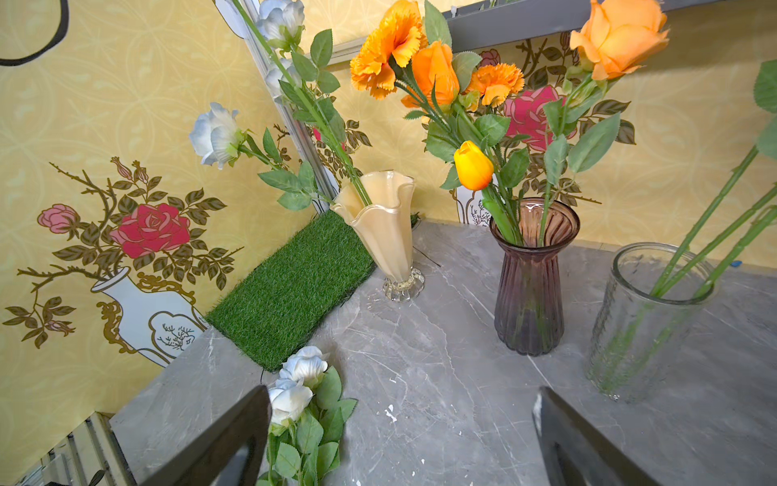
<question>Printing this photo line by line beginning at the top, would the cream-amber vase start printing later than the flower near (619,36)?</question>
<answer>Yes</answer>
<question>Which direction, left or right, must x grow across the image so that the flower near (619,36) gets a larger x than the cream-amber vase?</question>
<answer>Right</answer>
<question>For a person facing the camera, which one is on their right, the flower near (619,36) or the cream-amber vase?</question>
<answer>The cream-amber vase</answer>
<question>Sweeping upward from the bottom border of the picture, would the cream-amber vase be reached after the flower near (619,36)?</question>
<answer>No</answer>
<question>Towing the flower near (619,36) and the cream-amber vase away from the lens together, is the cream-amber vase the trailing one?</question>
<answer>No</answer>
